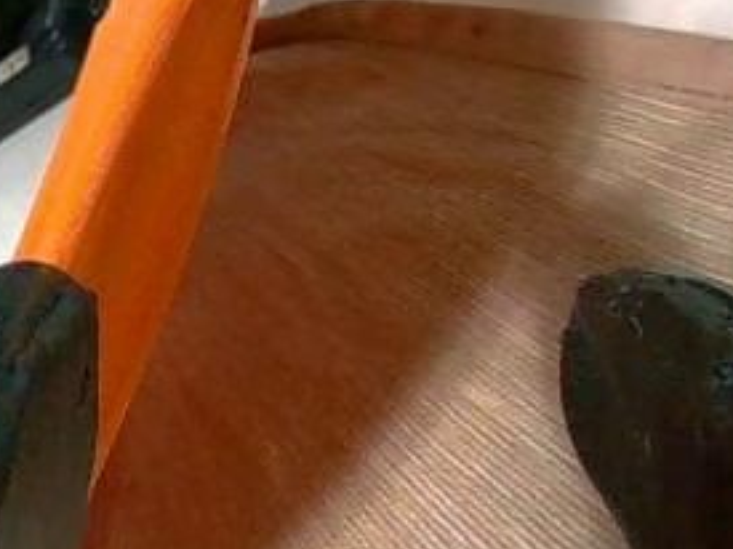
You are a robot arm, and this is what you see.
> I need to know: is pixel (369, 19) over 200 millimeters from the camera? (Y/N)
Y
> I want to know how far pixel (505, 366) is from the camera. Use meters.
0.176 meters
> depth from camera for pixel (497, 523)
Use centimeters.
15.5 centimeters
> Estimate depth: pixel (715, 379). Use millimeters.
80 millimeters
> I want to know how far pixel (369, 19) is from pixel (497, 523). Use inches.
6.8 inches
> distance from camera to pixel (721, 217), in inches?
6.9 inches
